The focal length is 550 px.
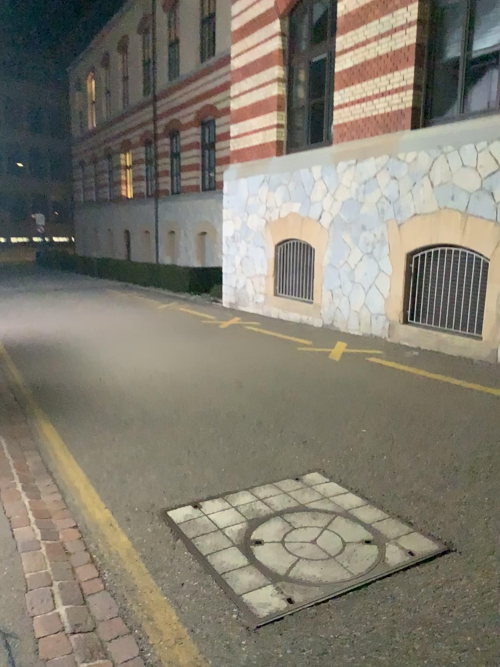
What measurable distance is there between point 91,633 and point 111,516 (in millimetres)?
949

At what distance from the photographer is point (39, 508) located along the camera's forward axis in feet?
10.1

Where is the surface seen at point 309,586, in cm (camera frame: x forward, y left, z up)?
(238, -26, -112)

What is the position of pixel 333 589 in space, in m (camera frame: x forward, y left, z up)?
(2.37, -0.36, -1.12)

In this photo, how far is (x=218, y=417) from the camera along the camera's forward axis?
4.68 m

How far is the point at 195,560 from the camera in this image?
2.59 meters

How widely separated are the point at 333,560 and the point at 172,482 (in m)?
1.26

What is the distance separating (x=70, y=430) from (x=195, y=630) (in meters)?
2.58

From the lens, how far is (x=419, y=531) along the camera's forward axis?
282cm

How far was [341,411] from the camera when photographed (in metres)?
4.76

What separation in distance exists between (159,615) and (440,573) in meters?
1.25

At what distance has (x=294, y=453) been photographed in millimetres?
3891

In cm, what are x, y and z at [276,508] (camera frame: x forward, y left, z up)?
(306, -15, -101)

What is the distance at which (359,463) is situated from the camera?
12.1ft

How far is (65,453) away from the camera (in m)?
3.94

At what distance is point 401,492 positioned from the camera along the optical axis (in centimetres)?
326

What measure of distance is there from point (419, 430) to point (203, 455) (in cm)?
169
